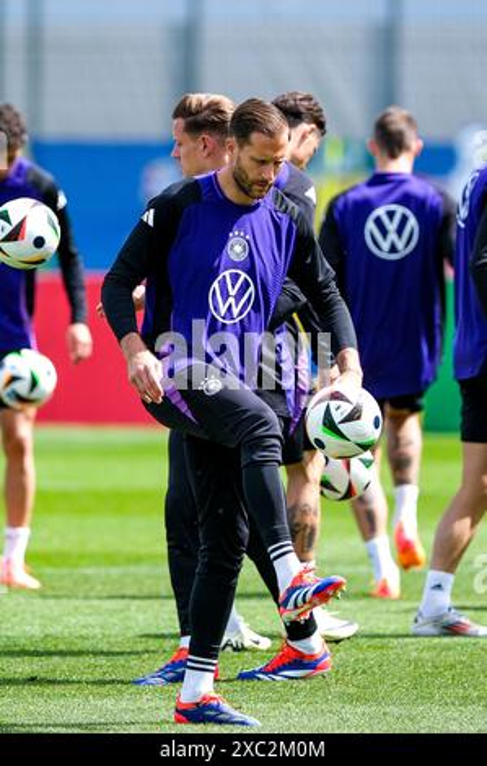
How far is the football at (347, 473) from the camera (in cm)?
1525.0
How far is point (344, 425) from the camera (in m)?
12.45
